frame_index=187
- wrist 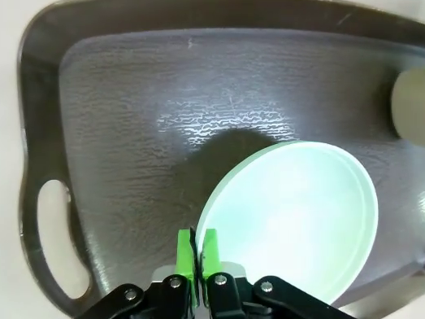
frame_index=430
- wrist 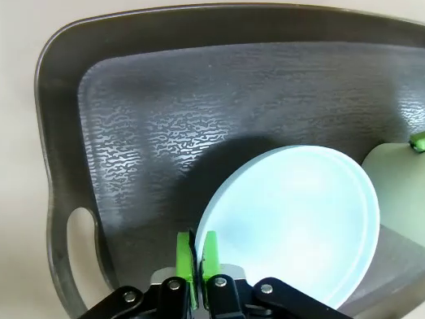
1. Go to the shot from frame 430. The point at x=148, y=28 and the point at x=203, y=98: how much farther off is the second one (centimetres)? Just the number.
3.0
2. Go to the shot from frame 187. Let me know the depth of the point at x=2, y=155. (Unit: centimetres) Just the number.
16.4
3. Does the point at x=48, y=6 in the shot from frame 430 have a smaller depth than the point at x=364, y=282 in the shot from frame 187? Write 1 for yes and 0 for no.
1
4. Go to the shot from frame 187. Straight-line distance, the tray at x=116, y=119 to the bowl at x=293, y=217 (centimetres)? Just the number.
12.6
